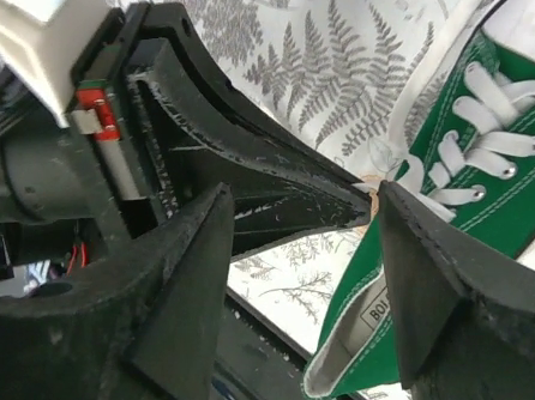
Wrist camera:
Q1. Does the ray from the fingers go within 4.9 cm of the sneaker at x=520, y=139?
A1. no

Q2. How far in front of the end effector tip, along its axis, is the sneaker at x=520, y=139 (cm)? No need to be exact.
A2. 7 cm

